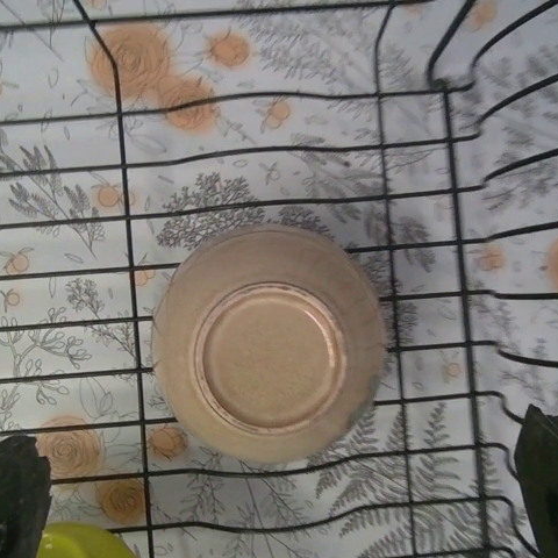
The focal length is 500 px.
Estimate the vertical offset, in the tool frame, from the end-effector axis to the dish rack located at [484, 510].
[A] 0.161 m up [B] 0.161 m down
[B] 0.161 m down
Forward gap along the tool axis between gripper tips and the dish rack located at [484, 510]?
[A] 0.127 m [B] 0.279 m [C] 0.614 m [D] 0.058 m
[A] 0.127 m
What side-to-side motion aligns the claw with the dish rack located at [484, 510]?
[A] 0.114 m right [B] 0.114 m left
[A] 0.114 m right
